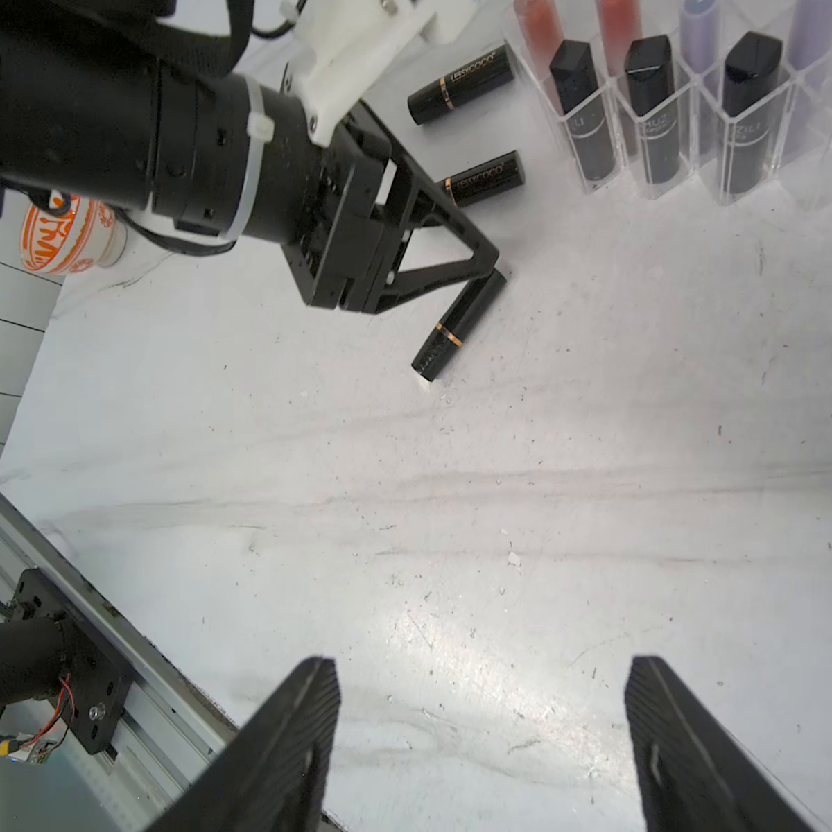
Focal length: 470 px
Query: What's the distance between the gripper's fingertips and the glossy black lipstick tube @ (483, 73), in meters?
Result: 0.357 meters.
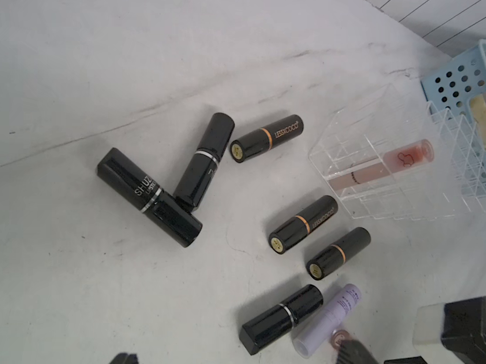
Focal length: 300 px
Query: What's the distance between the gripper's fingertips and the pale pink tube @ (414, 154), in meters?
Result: 0.231 meters.
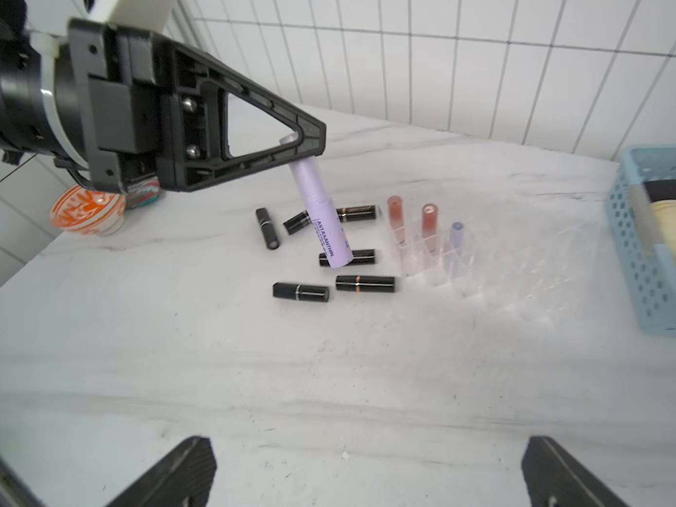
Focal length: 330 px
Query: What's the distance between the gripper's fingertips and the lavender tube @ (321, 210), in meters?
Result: 0.158 meters.
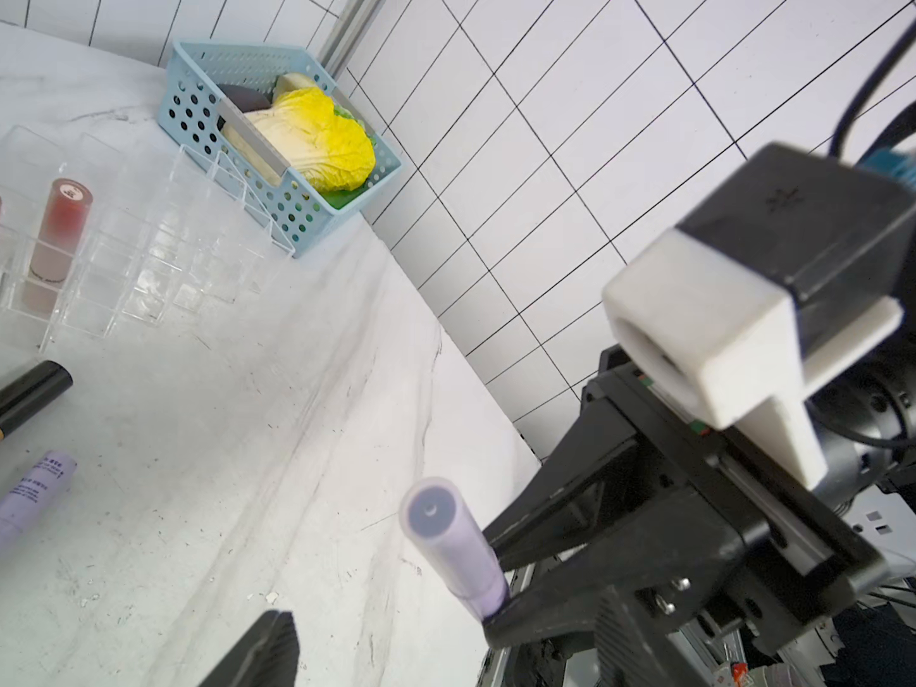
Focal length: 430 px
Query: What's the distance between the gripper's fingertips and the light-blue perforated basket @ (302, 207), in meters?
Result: 0.449 meters.
